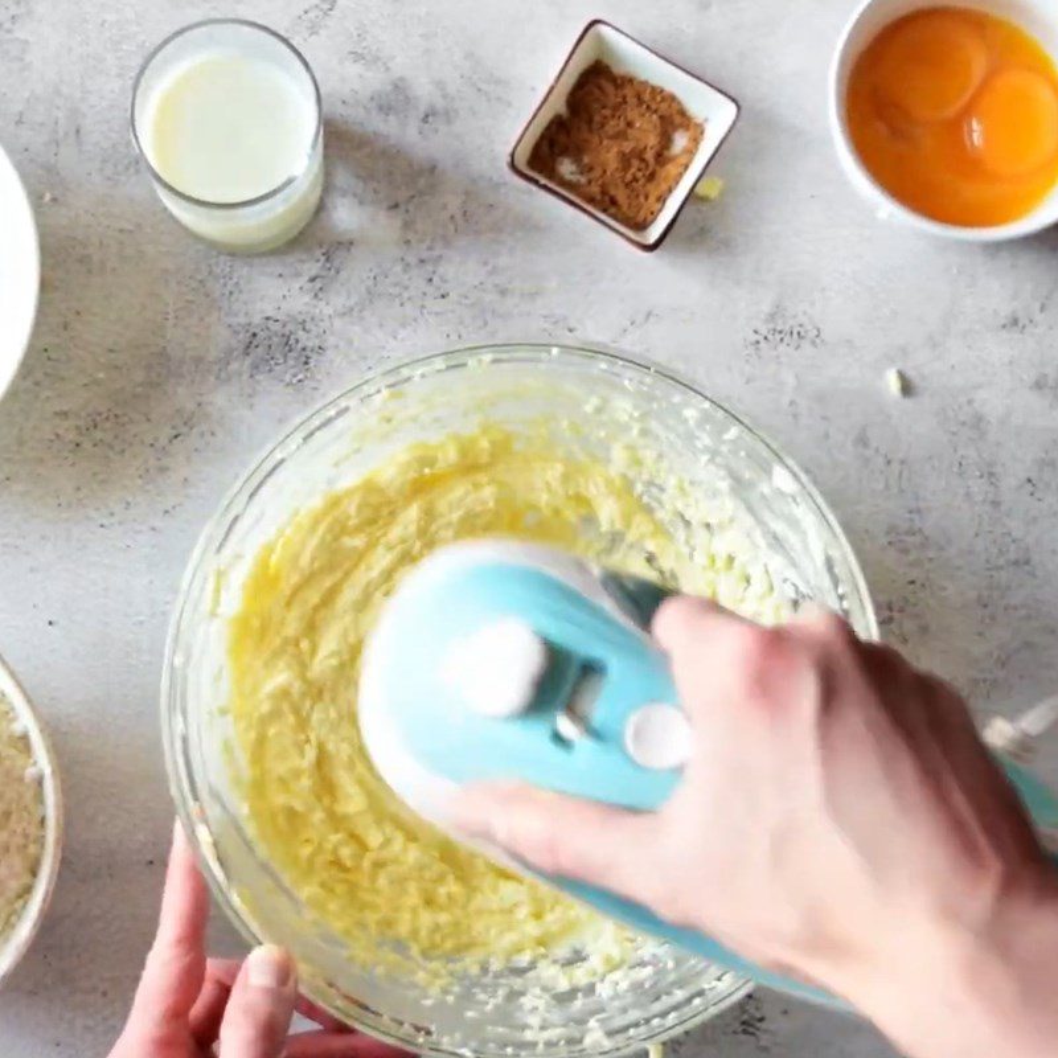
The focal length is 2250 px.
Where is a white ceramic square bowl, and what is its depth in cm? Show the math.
Location: (656, 74)
Opposite edges: (564, 64), (701, 177)
Apparent span = √((701 − 564)² + (177 − 64)²) = 178 px
True span ≈ 7.0 cm
Depth = focal length × true span ÷ apparent span = 2250 × 7.0 ÷ 178 = 88.5 cm
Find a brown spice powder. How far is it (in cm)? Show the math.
Location: (618, 144)
Opposite edges: (542, 132), (692, 158)
Apparent span = √((692 − 542)² + (158 − 132)²) = 152 px
True span ≈ 6.0 cm
Depth = focal length × true span ÷ apparent span = 2250 × 6.0 ÷ 152 = 88.8 cm
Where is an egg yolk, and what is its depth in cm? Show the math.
Location: (931, 66)
Opposite edges: (890, 99), (977, 33)
Apparent span = √((977 − 890)² + (99 − 33)²) = 109 px
True span ≈ 4.3 cm
Depth = focal length × true span ÷ apparent span = 2250 × 4.3 ÷ 109 = 88.8 cm
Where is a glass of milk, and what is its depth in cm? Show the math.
Location: (230, 132)
Opposite edges: (196, 24), (267, 249)
Apparent span = √((267 − 196)² + (249 − 24)²) = 236 px
True span ≈ 9.3 cm
Depth = focal length × true span ÷ apparent span = 2250 × 9.3 ÷ 236 = 88.7 cm
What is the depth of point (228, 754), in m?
0.86
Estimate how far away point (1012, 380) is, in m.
0.90
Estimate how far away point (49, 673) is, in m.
0.88
